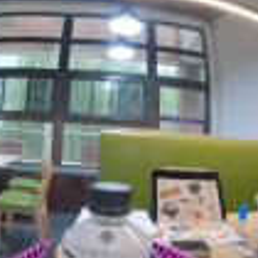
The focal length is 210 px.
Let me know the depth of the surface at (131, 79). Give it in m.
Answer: Approximately 3.09 m
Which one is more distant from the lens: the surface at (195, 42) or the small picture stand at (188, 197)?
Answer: The surface at (195, 42)
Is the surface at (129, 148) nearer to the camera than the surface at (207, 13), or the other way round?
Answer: The surface at (129, 148)
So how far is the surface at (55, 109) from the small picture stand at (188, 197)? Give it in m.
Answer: Approximately 2.55 m
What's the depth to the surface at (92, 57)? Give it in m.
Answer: Approximately 3.01 m
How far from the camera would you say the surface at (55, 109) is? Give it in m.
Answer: Approximately 2.85 m
